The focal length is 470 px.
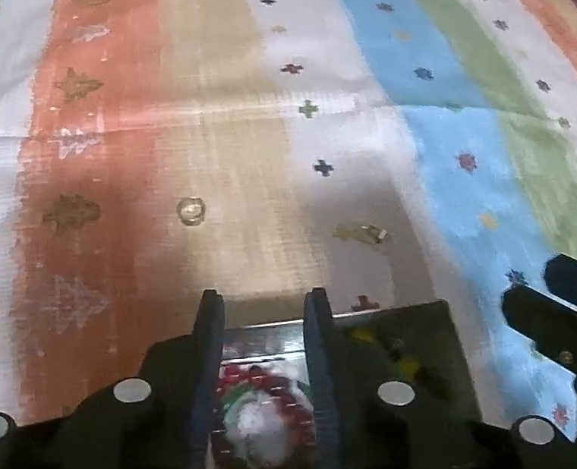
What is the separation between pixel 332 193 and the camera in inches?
14.24

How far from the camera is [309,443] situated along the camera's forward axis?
0.264 meters

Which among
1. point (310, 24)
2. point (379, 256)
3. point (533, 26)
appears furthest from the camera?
point (533, 26)

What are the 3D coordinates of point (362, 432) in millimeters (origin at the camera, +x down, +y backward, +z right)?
(34, -74, 13)

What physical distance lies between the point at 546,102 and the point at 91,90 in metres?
0.504

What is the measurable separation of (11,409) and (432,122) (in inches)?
15.98

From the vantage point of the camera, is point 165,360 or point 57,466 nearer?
point 57,466

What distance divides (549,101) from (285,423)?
0.480 metres

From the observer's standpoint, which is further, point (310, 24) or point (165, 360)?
point (310, 24)

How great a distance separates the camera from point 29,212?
296 millimetres

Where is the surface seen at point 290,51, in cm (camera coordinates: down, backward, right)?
(-17.7, -43.0, 0.3)

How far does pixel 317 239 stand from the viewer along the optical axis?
341 mm

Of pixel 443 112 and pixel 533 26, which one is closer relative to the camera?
pixel 443 112

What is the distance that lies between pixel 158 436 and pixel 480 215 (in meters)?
0.364

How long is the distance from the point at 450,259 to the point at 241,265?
0.161 m

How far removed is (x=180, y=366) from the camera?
0.301 feet

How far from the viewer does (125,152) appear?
340 mm

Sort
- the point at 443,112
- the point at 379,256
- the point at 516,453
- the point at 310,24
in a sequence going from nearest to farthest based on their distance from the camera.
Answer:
the point at 516,453
the point at 379,256
the point at 443,112
the point at 310,24

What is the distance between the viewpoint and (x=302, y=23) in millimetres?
458

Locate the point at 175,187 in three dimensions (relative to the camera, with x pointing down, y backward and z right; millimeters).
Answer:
(-34, -336, -83)

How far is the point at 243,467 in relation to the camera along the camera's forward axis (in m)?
0.251

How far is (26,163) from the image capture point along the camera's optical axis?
31.4 centimetres

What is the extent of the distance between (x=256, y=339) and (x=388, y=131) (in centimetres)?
22.9
